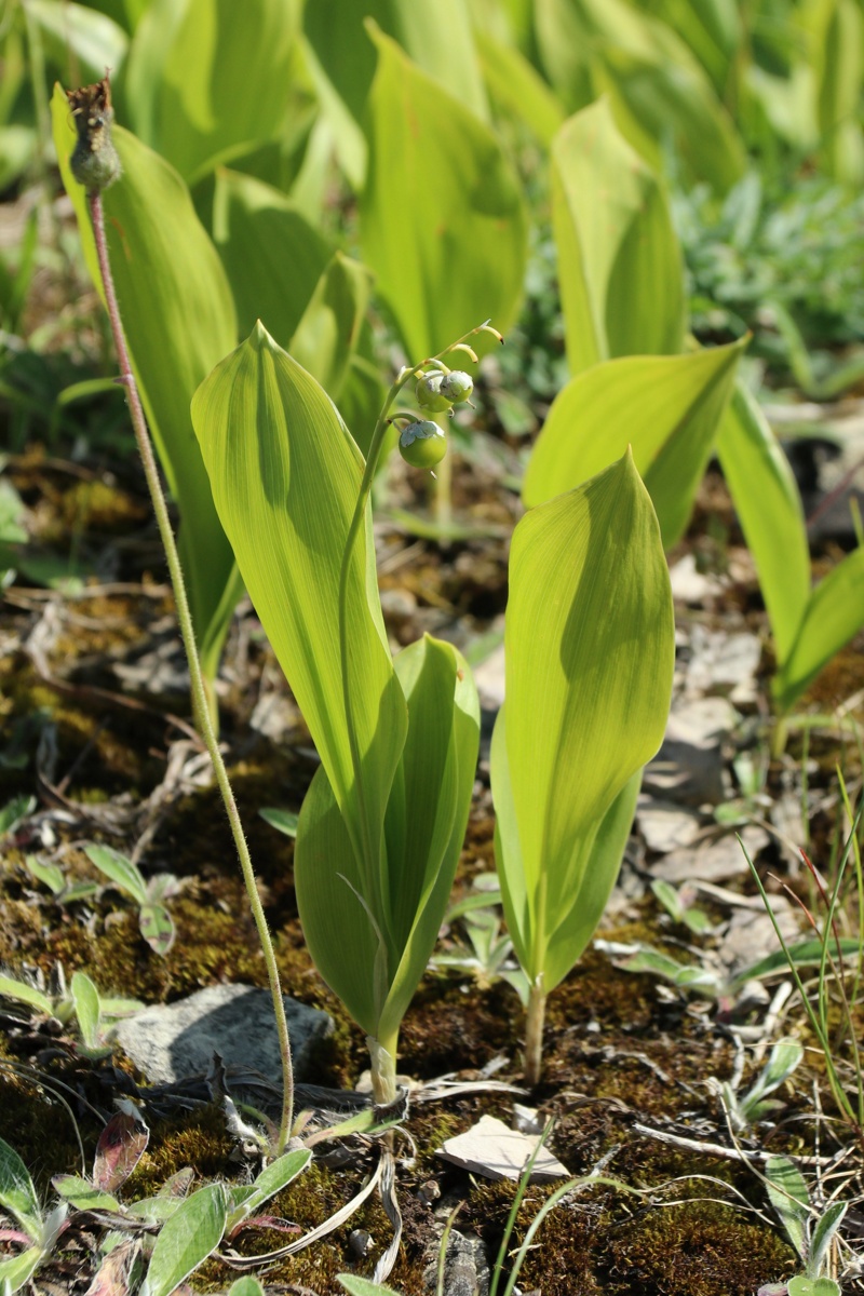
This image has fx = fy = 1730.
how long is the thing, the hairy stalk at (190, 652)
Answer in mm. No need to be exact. 177 mm
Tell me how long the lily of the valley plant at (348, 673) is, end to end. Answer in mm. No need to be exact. 150 mm
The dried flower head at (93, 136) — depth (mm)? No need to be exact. 298 mm
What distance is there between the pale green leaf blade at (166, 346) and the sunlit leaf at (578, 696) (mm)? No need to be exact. 149 mm
